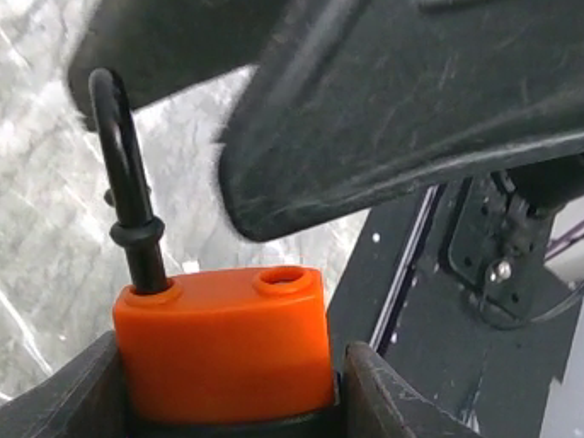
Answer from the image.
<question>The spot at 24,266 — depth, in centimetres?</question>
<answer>Somewhere near 28.0 cm.</answer>
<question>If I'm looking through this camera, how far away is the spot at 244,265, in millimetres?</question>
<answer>The depth is 333 mm.</answer>
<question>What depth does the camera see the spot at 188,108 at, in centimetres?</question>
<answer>The spot at 188,108 sits about 34.7 cm away.</answer>
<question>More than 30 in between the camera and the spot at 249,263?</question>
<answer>Nope.</answer>
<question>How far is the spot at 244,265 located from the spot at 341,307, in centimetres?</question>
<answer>I get 6.0 cm.</answer>
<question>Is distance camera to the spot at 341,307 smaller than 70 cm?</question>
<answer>Yep.</answer>
